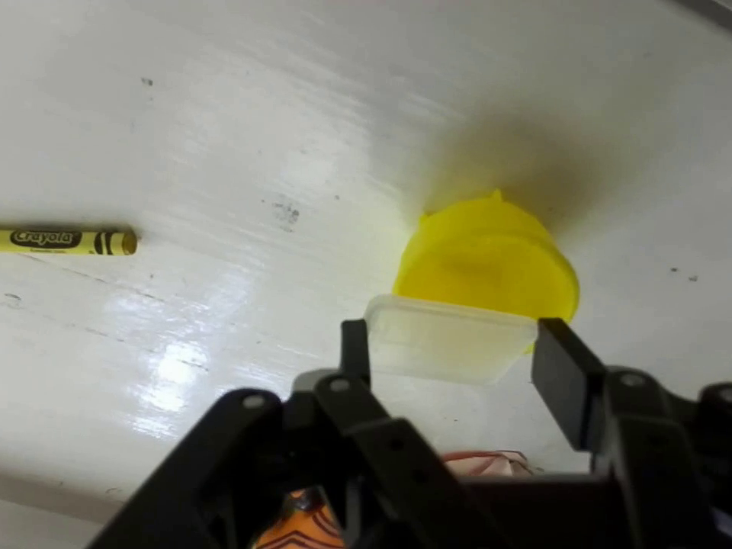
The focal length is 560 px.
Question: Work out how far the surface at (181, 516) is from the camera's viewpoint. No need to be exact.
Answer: 0.08 m

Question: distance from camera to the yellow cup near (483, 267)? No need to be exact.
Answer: 0.19 m

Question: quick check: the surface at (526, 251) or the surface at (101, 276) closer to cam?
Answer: The surface at (526, 251)

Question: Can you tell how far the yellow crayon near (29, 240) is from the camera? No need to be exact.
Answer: 0.21 m

